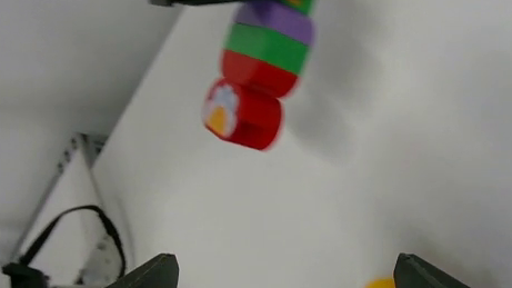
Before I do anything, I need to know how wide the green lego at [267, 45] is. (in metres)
0.019 m
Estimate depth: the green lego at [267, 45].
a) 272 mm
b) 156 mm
a
